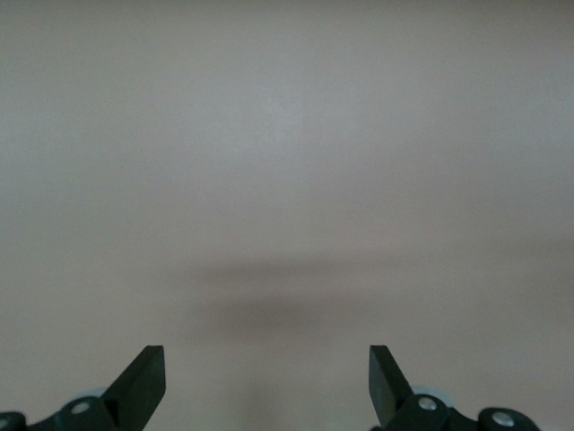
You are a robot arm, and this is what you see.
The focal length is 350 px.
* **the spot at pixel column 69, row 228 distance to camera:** 613 mm.
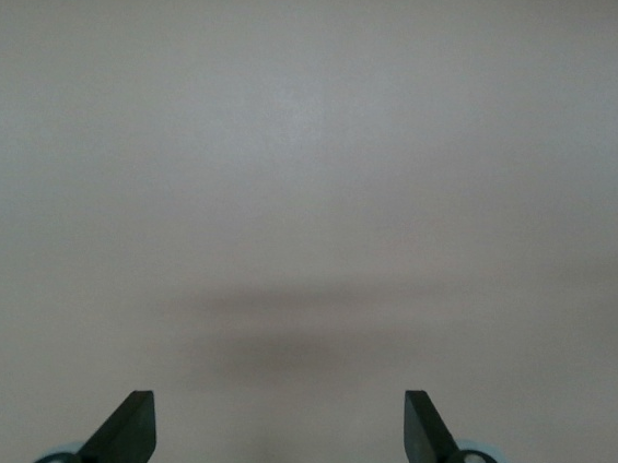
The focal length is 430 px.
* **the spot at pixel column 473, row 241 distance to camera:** 617 mm.
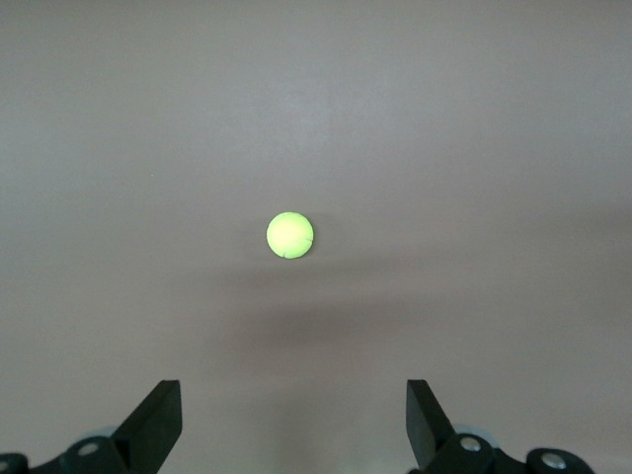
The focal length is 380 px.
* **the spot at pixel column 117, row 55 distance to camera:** 547 mm.
